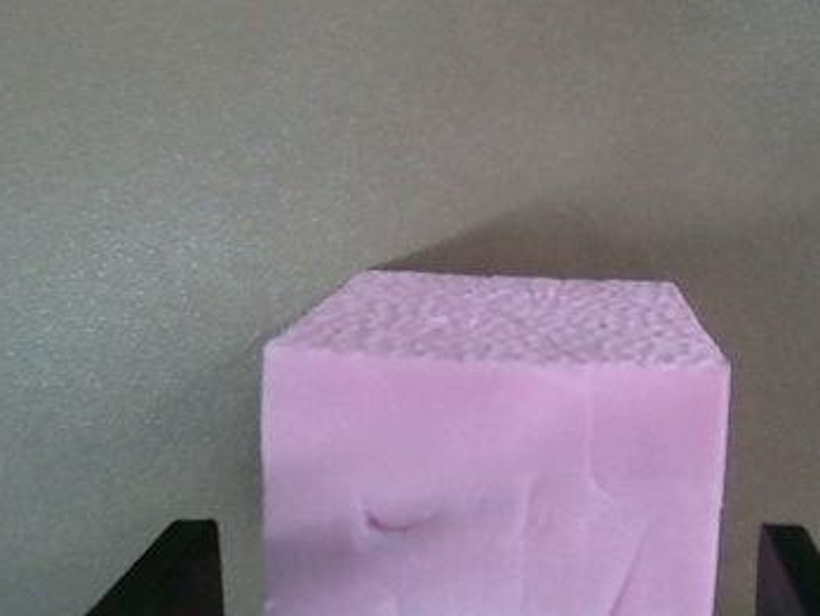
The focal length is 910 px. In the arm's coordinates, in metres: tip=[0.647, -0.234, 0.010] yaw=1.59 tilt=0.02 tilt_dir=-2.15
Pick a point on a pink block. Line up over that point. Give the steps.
Pink block: at (494, 454)
Going straight down, the gripper lands at: (488, 575)
Error right in the image: about 0.005 m
Error up in the image: about 0.037 m
Image right, in the arm's axes = (cos(yaw), sin(yaw)) = (cos(1.59), sin(1.59)) = (-0.019, 1.000)
Image up, in the arm's axes = (-sin(yaw), cos(yaw)) = (-1.000, -0.019)
Move = error right * image right + error up * image up = 0.005 * (-0.019, 1.000) + 0.037 * (-1.000, -0.019) = (-0.037, 0.004) m
Target = tip + move = (0.647, -0.234) + (-0.037, 0.004) = (0.610, -0.230) m
Length of the move = sqrt((-0.037)^2 + 0.004^2) = 0.037 m
Already lined up (within 0.02 m)? 0.037 >= 0.02, so no
